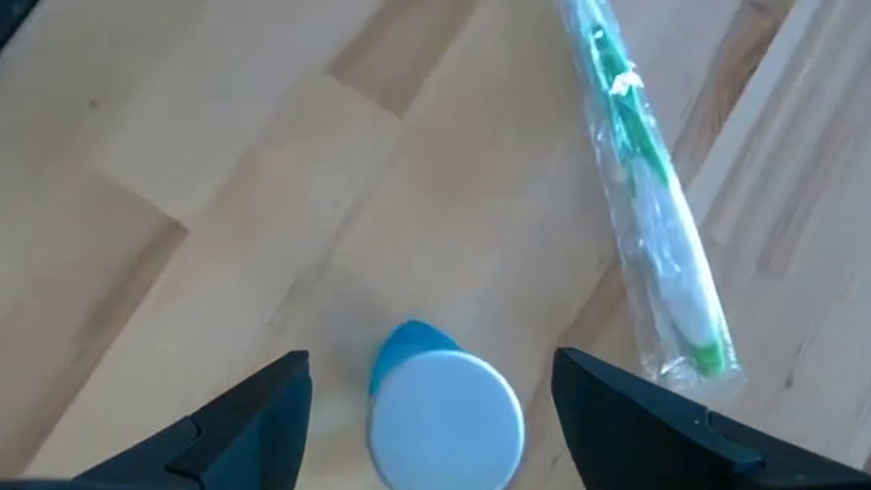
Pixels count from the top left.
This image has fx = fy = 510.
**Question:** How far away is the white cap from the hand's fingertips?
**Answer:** Approx. 0.040 m

